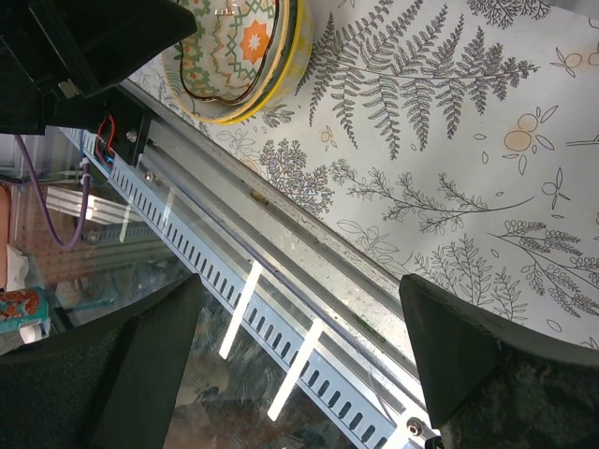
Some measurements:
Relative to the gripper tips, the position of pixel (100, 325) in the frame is lower.
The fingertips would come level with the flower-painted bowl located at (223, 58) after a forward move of 19 centimetres.
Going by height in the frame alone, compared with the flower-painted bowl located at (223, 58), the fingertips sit lower.
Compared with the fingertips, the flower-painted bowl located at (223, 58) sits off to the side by 6 centimetres to the left.
